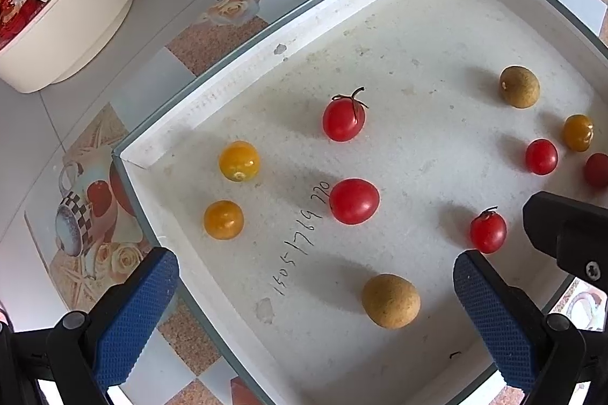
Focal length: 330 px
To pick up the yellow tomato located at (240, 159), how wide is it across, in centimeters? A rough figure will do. 2 centimeters.
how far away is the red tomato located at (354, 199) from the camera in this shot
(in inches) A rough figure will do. 6 inches.
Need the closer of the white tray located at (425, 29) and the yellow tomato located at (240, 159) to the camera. The yellow tomato.
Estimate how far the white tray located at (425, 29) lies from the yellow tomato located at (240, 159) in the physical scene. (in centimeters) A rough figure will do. 15 centimeters.
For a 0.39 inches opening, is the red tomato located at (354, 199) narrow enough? No.
